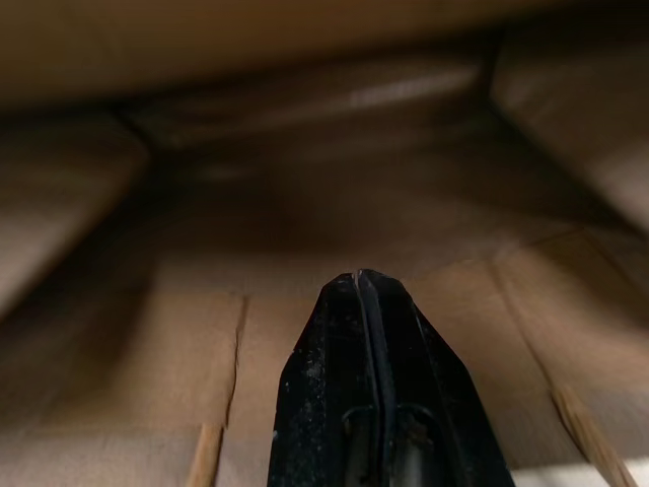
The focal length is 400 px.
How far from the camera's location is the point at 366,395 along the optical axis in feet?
0.205

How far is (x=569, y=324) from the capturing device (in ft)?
0.356

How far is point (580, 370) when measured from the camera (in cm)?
9.7

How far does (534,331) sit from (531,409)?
25mm

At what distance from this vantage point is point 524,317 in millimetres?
113

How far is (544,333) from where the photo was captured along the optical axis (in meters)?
0.108

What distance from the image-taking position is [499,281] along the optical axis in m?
0.125

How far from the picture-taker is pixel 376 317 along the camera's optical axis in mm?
75

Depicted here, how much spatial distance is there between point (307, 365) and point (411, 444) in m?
0.020

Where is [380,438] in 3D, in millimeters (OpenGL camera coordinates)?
(9, -30, -60)

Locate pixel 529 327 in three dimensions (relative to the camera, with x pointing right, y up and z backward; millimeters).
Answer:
(58, -23, -110)

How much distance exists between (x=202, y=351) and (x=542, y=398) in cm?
9.4

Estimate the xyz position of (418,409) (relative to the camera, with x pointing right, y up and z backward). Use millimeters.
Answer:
(15, -25, -60)

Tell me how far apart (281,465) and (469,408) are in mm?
29

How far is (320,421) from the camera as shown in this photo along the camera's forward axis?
0.059 m

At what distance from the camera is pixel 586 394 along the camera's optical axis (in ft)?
0.302
